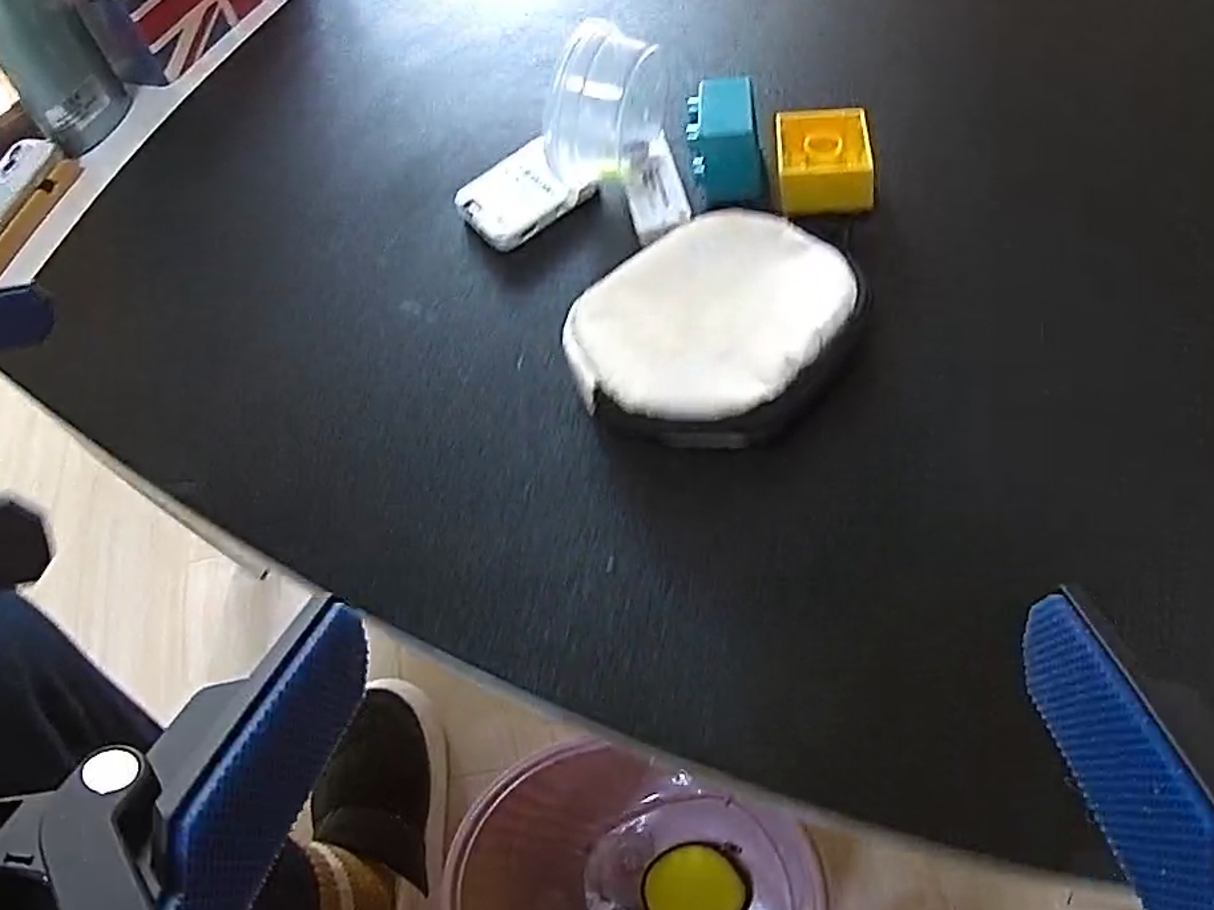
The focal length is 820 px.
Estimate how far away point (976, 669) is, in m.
0.188
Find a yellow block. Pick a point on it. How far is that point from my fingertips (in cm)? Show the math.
Where the fingertips would meet: at (696, 599), depth: about 12.9 cm
Yellow block: at (826, 157), depth: about 26.6 cm
Forward = object depth - fingertip depth = 26.6 - 12.9 = 13.7 cm
Right of the fingertips: about 4.5 cm
Down from the fingertips: about -10.9 cm
Straight-line distance = sqrt(forward^2 + right^2 + down^2) = sqrt(13.7^2 + 4.5^2 + (-10.9)^2) = 18.1 cm
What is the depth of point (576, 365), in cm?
23.9
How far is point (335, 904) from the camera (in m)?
0.425
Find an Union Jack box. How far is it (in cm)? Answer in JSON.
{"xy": [169, 0], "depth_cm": 41.4}
